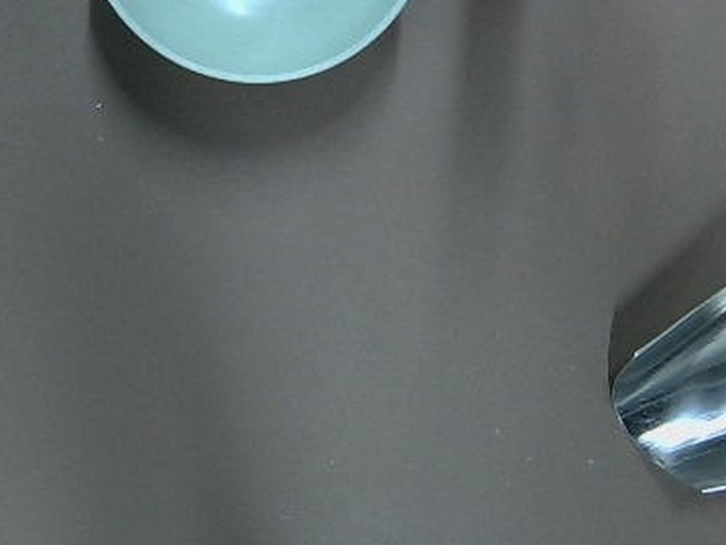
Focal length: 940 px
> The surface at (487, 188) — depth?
roughly 42.4 cm
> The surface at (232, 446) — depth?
roughly 42.2 cm
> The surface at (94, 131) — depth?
roughly 40.4 cm
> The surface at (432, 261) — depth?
roughly 42.4 cm
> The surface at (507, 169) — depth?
roughly 42.5 cm
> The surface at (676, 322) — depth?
roughly 43.8 cm
